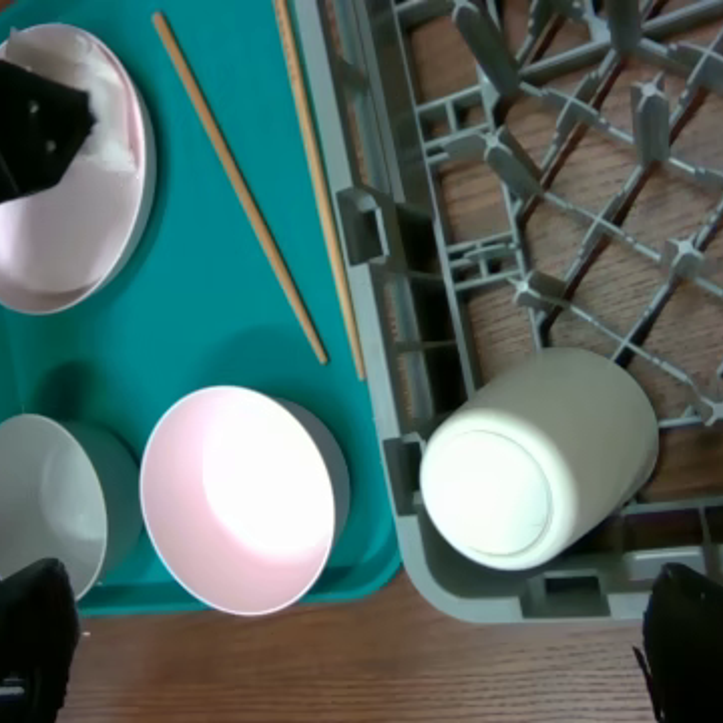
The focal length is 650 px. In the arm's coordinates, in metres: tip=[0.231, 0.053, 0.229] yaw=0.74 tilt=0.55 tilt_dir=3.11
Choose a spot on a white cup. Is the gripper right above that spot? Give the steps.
White cup: pixel (539, 458)
Spot straight below the gripper: (513, 449)
Offset right in the picture ≈ 0.009 m
Offset up in the picture ≈ -0.002 m
Picture right, in the arm's axes = (cos(yaw), sin(yaw)) = (cos(0.74), sin(0.74)) = (0.738, 0.674)
Picture up, in the arm's axes = (-sin(yaw), cos(yaw)) = (-0.674, 0.738)
Move = offset right × picture right + offset up × picture up = 0.009 × (0.738, 0.674) + (-0.002) × (-0.674, 0.738) = (0.008, 0.005) m
New position = tip + move = (0.231, 0.053) + (0.008, 0.005) = (0.239, 0.058) m
Length of the move = √(0.008² + 0.005²) = 0.009 m
Lined up (within 0.02 m)? 0.009 < 0.02, so yes
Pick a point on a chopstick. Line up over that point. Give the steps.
Chopstick: pixel (235, 177)
Spot straight below the gripper: (513, 449)
Offset right in the picture ≈ -0.183 m
Offset up in the picture ≈ 0.123 m
Picture right, in the arm's axes = (cos(yaw), sin(yaw)) = (cos(0.74), sin(0.74)) = (0.738, 0.674)
Picture up, in the arm's axes = (-sin(yaw), cos(yaw)) = (-0.674, 0.738)
Move = offset right × picture right + offset up × picture up = -0.183 × (0.738, 0.674) + 0.123 × (-0.674, 0.738) = (-0.218, -0.033) m
New position = tip + move = (0.231, 0.053) + (-0.218, -0.033) = (0.013, 0.020) m
Length of the move = √((-0.218)² + (-0.033)²) = 0.220 m
Lined up before moving (within 0.02 m)? 0.220 ≥ 0.02, so no
